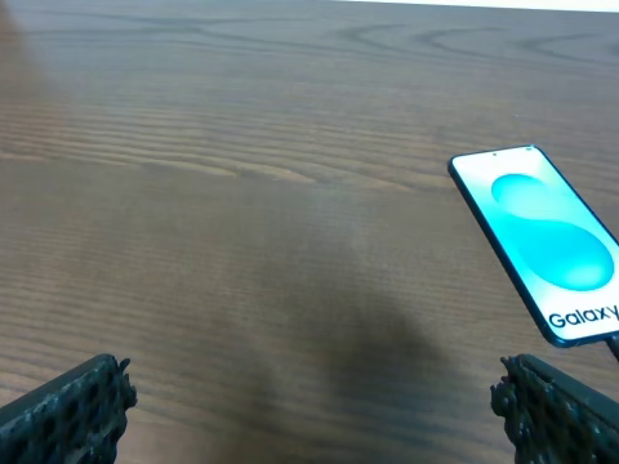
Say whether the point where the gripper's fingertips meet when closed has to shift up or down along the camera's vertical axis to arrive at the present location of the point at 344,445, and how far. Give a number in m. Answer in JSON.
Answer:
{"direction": "down", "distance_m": 0.066}

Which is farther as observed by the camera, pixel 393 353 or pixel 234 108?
pixel 234 108

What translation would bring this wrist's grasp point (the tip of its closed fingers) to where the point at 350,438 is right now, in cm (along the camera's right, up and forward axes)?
(2.0, -6.4, 10.2)

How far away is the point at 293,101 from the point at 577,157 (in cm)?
24.2

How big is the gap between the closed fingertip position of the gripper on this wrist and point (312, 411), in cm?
12.4

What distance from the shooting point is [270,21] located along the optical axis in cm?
50.2

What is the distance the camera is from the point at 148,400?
0.21 m

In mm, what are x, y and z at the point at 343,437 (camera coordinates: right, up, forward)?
(16, -98, 198)

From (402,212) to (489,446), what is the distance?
153mm

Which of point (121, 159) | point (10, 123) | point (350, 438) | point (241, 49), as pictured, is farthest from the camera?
point (241, 49)

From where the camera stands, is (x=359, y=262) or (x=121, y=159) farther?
(x=121, y=159)

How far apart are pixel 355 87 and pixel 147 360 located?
303 mm

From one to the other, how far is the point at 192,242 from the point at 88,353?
9.0 cm

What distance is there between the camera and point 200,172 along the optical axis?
324 mm

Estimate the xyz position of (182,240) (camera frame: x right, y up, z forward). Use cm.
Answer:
(-8.5, -0.6, 28.0)

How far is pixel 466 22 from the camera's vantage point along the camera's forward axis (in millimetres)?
491

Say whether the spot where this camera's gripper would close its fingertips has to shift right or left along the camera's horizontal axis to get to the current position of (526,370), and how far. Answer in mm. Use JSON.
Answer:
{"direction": "right", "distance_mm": 46}

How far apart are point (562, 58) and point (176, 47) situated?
41.5 centimetres

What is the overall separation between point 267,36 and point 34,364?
399 millimetres

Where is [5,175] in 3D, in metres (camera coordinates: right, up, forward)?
(-0.239, 0.044, 0.326)

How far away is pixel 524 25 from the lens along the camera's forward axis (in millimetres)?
487

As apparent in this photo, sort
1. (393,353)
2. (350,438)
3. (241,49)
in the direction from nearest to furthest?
(350,438) < (393,353) < (241,49)

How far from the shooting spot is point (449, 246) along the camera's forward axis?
27.3 cm

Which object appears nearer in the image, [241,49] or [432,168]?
[432,168]

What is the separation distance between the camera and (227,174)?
32.3cm

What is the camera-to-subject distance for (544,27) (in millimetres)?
481

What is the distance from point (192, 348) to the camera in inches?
9.01
